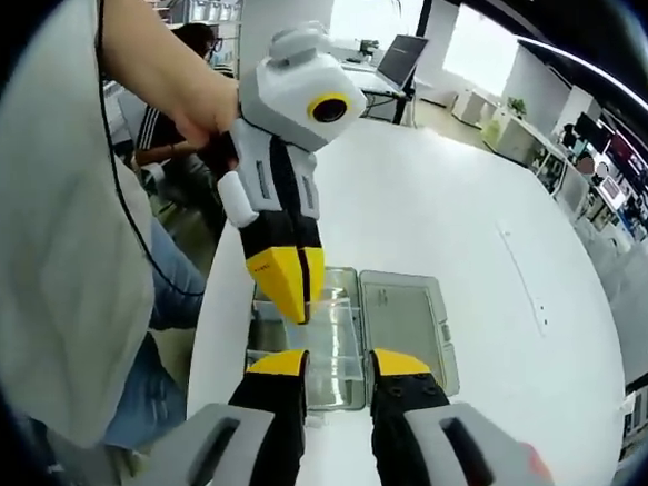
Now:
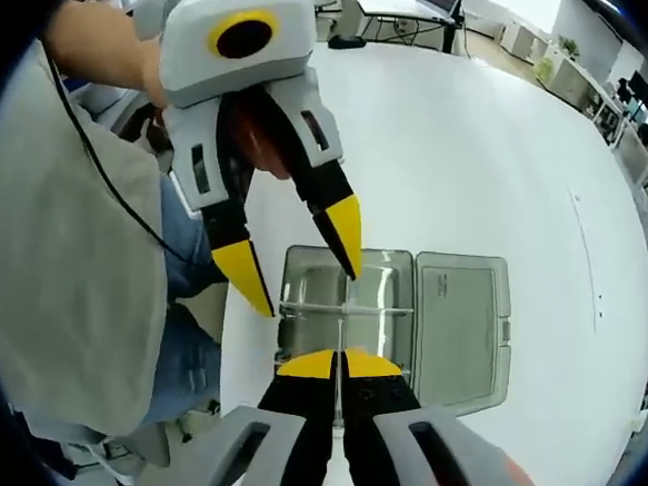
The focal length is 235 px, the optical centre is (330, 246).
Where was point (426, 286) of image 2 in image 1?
[368, 299]
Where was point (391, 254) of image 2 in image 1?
[340, 273]
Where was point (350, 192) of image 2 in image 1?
moved
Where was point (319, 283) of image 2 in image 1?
hidden
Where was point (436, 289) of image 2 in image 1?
[377, 301]
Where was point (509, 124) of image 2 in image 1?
[443, 180]
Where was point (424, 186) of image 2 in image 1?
[365, 230]
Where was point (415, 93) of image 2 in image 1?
[362, 159]
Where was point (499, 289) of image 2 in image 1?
[433, 300]
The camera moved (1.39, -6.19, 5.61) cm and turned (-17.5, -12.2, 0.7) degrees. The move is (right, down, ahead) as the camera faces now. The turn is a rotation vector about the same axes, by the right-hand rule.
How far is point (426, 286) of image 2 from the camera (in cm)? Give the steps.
Match in image 1: (368, 299)
Lens distortion: too large to triangulate
Depth ≈ 21.4 cm
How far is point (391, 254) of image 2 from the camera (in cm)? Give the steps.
Match in image 1: (340, 273)
Lens distortion: small
With the camera's turn undone = (340, 273) rotated by (17.5, 12.2, -0.7) degrees = (392, 200)
Shift in y = 200 - 254 = -54 px
Pixels from centre = 200 - 246 = -46 px
Depth = (focal length · move down - pixels from centre · move ahead) / shift = (235 · (-6.19) - (-46) · 5.61) / (-54) = (-1454.65 - (-258.06)) / (-54) = -1196.59 / (-54) = 22.2 cm
